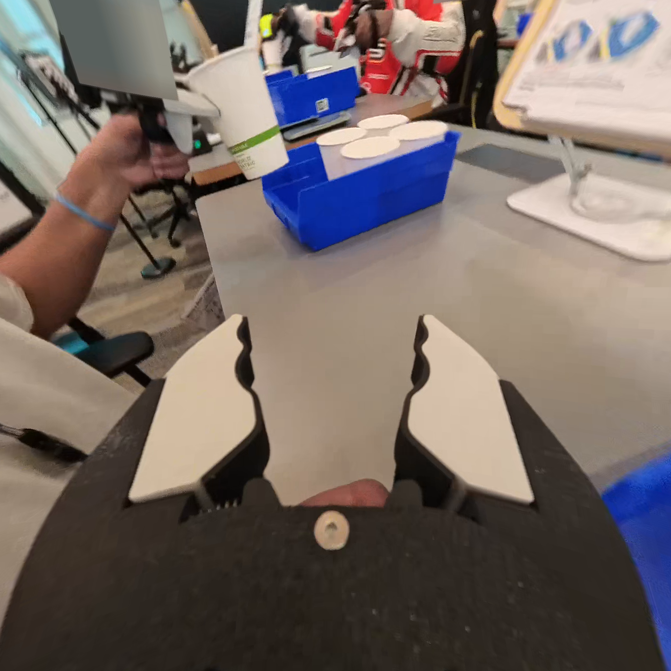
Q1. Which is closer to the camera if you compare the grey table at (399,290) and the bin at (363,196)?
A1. The grey table.

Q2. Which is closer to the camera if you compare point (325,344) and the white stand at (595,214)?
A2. Point (325,344).

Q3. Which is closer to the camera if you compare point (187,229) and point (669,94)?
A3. Point (669,94).

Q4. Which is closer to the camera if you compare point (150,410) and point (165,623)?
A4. Point (165,623).

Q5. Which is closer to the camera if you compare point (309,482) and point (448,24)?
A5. Point (309,482).

